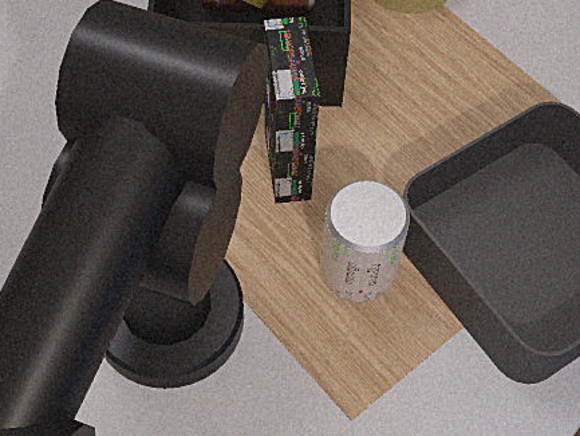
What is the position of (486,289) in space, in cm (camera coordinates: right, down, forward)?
(19.1, 6.9, 88.0)

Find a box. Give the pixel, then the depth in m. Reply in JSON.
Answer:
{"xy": [291, 109], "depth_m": 0.790}

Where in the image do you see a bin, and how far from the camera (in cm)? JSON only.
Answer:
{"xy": [544, 239], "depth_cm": 90.8}

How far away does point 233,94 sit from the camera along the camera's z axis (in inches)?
23.61

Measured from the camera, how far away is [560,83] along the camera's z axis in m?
1.013

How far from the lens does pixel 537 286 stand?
2.895 feet

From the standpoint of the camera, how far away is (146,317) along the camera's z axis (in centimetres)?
75.8

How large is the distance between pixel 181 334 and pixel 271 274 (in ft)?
0.415

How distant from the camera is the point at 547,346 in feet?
2.792

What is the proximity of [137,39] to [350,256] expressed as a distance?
28.7 cm

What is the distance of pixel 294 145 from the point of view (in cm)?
83.9

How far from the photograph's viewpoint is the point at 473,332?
84.9cm

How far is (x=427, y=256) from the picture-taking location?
855 millimetres

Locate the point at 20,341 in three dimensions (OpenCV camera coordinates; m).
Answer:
(-0.174, 0.080, 0.580)

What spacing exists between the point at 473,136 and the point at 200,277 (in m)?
0.423

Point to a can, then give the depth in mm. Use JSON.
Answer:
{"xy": [363, 239], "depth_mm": 782}
